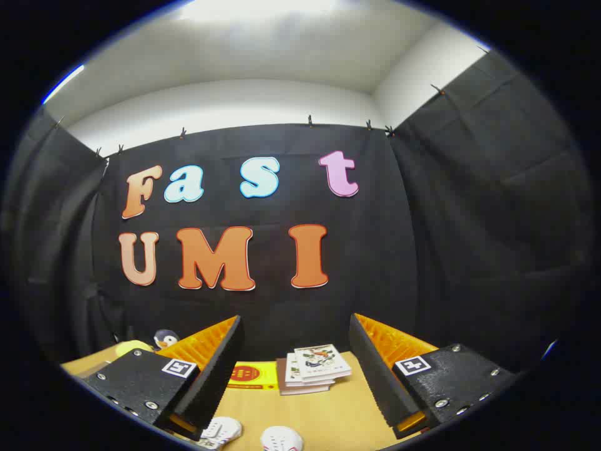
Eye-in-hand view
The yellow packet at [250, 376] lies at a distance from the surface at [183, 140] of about 136.5cm.
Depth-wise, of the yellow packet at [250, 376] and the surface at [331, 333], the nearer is the yellow packet at [250, 376].
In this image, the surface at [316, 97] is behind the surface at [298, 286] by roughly 69.7cm.
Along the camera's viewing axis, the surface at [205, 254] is 81.8cm out.
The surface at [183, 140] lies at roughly 98.5cm from the camera.
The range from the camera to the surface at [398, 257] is 88.4cm.
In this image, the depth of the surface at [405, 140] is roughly 98.7cm.
